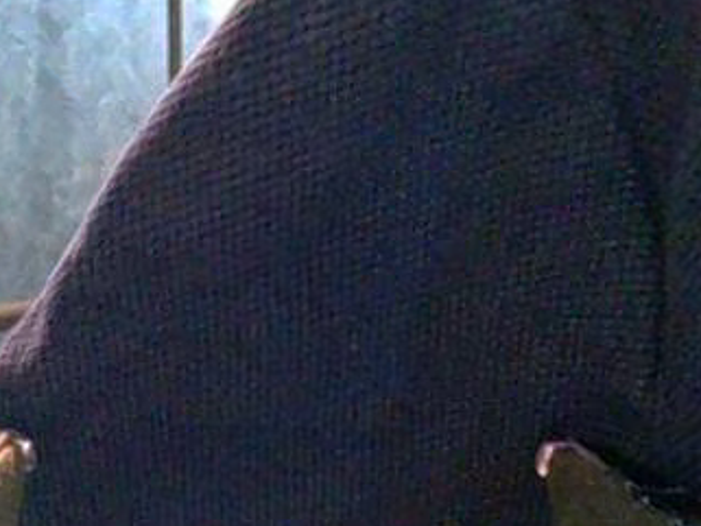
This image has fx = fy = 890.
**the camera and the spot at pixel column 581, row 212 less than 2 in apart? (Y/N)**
N

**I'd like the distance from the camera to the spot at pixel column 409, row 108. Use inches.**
4.0 in

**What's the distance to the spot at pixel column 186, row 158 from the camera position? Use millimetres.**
95 mm

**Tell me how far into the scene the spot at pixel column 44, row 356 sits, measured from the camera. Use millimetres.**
101 mm

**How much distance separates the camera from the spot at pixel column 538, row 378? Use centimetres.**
10.4 cm

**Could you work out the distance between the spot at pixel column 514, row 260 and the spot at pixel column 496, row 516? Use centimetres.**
3.1 cm

